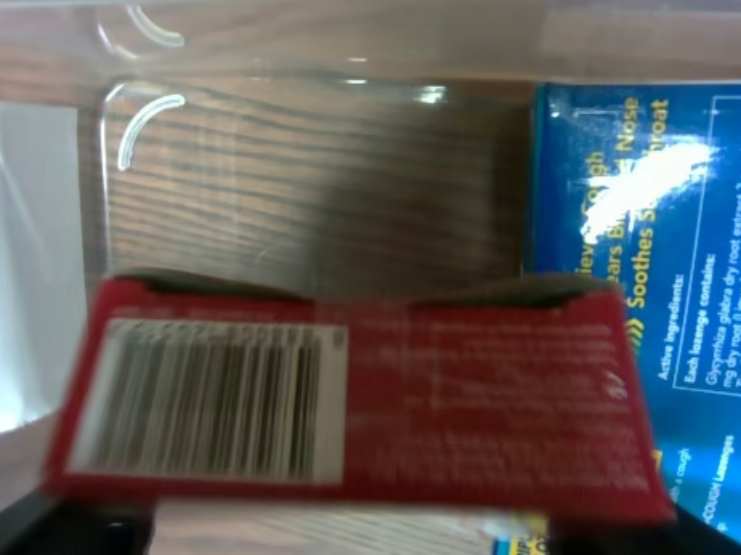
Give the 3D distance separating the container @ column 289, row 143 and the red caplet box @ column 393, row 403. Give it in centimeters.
Roughly 10.5cm.
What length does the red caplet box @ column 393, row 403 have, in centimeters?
Roughly 7.0cm.
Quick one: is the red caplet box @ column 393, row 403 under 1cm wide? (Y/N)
N.
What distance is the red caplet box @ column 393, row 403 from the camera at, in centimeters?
Roughly 6.2cm.
